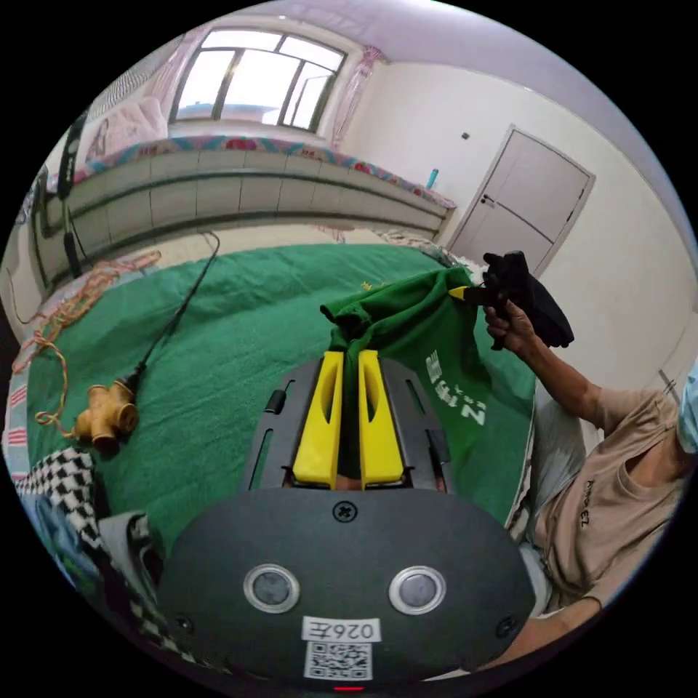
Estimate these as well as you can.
How far is the spot at x=313, y=530 from where the picture was taken? Answer in a sentence. Answer: In this image, the depth of the spot at x=313, y=530 is roughly 4.1 cm.
How far is the spot at x=501, y=363 from where the picture was taken? Answer in a sentence. Answer: In this image, the depth of the spot at x=501, y=363 is roughly 50.3 cm.
How far is the spot at x=390, y=438 from where the picture was taken? Answer in a sentence. Answer: In this image, the depth of the spot at x=390, y=438 is roughly 7.4 cm.
How far is the spot at x=438, y=201 from where the picture was taken? Answer in a sentence. Answer: In this image, the depth of the spot at x=438, y=201 is roughly 181.5 cm.
How far is the spot at x=193, y=219 from where the picture was taken? Answer in a sentence. Answer: In this image, the depth of the spot at x=193, y=219 is roughly 67.6 cm.
